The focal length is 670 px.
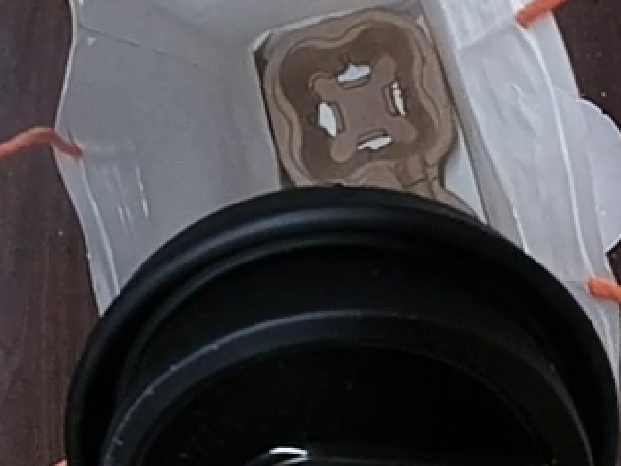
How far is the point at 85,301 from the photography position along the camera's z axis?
0.380 metres

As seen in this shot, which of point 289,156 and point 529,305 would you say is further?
point 289,156

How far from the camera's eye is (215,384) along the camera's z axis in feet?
0.265

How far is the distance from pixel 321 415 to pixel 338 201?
28 mm

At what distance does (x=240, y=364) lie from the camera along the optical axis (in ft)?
0.256

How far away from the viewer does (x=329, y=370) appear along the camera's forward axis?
0.080 m

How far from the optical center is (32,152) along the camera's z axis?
37.4 cm

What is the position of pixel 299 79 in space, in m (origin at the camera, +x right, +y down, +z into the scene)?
(-0.007, -0.093, 0.400)

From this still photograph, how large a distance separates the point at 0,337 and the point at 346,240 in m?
0.336

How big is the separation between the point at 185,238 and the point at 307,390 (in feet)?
0.088

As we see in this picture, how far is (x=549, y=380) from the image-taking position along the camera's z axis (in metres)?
0.079

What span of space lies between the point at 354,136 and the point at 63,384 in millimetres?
232

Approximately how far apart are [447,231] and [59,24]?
1.213 feet

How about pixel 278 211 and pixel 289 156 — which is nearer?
pixel 278 211

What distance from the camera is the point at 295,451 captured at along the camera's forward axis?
0.082 m

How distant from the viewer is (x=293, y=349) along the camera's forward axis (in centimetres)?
7.7

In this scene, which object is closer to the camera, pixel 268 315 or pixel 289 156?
pixel 268 315

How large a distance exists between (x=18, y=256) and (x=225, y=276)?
1.059ft

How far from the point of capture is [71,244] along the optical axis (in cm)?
38.0

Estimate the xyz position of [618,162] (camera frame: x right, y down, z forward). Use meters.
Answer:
(0.235, -0.051, 0.470)

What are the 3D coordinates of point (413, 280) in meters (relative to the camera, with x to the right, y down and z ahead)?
(0.013, 0.006, 0.083)
